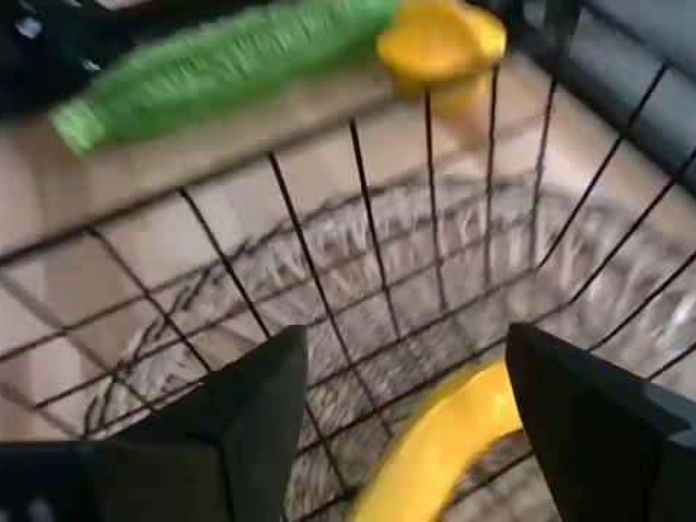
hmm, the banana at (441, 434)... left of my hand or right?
right
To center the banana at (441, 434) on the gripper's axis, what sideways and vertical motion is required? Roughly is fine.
right by 2 centimeters; down by 6 centimeters
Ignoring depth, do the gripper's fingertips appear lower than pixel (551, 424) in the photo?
no
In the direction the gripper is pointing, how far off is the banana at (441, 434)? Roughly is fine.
4 centimeters
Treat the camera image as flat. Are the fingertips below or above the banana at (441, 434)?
above
